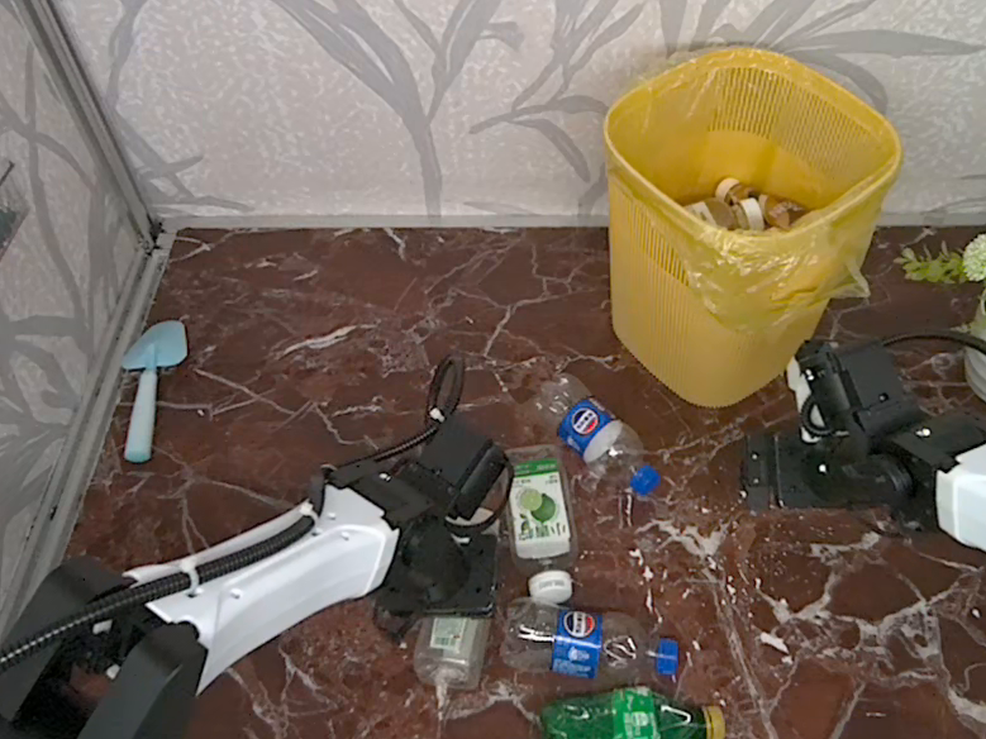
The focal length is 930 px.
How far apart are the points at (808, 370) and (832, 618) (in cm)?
30.7
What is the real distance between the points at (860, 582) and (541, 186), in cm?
62.8
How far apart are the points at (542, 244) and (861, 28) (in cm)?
46.6
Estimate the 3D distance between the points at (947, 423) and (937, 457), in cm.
4.7
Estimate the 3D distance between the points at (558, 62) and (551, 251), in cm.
24.4
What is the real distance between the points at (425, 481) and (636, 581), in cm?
31.2
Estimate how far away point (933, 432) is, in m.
0.648
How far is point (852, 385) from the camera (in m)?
0.706
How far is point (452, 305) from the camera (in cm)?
116.3
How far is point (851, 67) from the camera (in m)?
1.111
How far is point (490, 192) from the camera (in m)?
1.252
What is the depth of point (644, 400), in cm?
106.5
